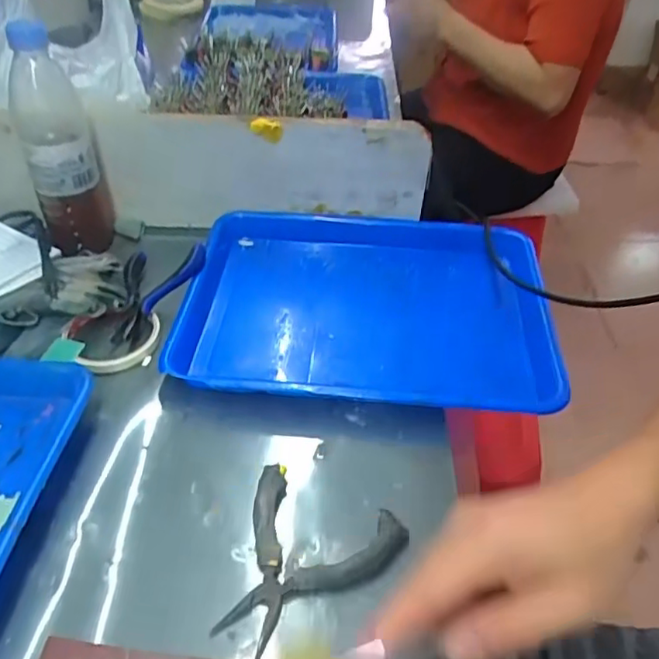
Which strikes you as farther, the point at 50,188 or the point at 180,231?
the point at 180,231

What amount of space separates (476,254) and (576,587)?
0.399m

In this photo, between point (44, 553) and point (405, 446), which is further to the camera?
point (405, 446)

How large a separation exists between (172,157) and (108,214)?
107mm

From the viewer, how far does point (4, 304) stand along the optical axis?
1.760 feet

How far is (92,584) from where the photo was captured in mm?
391

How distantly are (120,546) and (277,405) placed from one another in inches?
6.25

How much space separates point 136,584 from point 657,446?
12.92 inches

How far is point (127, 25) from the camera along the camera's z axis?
696 mm

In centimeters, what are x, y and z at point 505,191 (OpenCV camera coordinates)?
(30.3, -23.7, 104.4)

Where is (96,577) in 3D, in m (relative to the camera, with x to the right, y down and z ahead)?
(-0.152, 0.162, 0.394)

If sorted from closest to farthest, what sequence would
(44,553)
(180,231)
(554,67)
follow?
(44,553) → (180,231) → (554,67)

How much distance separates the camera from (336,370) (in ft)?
1.722

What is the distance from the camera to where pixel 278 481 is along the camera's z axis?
43.3 cm

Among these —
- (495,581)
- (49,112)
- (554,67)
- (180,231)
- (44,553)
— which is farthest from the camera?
(554,67)

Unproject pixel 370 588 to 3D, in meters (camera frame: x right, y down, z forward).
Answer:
(0.027, 0.169, 0.395)

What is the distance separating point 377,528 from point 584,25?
79.1cm

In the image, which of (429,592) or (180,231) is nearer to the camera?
(429,592)

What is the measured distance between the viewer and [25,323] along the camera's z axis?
532mm

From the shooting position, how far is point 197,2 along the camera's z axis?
115.0 centimetres

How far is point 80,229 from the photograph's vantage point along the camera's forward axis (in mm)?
623

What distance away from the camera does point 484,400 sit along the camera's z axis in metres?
0.467

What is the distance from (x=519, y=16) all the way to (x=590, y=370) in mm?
674
